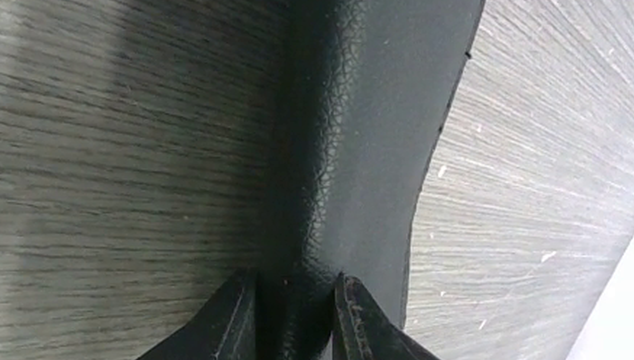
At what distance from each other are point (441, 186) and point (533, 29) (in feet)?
0.276

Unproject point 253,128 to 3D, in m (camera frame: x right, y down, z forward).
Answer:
(-0.019, -0.015, 0.188)

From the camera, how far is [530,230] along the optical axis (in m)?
0.423

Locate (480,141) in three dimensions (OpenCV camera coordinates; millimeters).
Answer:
(79, -18, 306)

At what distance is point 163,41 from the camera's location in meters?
0.152

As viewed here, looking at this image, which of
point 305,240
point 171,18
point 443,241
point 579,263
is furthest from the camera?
point 579,263

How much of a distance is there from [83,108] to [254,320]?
62 millimetres

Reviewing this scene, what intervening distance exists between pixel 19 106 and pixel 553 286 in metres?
0.490

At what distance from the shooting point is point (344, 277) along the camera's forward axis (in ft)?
0.469

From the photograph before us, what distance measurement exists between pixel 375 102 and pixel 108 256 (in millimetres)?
82

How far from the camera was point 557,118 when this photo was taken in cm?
36.9

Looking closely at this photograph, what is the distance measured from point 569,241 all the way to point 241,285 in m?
0.439

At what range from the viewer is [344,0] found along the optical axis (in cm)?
12.4

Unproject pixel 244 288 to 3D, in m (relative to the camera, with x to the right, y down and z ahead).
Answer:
(-0.016, 0.023, 0.133)

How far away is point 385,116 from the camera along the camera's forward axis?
0.500 ft

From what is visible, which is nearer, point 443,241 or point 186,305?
point 186,305

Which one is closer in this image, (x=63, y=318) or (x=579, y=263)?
(x=63, y=318)

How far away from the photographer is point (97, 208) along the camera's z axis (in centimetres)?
15.8

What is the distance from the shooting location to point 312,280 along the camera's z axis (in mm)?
134

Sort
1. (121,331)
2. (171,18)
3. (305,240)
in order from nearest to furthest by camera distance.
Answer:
(305,240), (171,18), (121,331)

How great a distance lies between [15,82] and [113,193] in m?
0.040

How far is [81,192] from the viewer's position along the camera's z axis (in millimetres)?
152

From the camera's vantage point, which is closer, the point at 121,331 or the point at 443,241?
the point at 121,331
